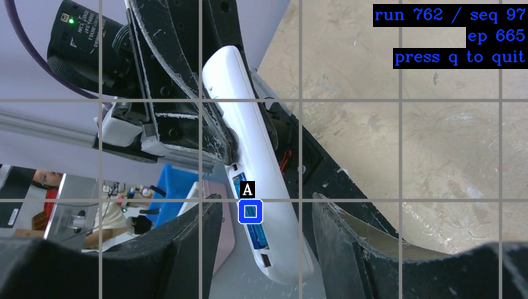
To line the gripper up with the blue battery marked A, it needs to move 0.9 cm to the left.
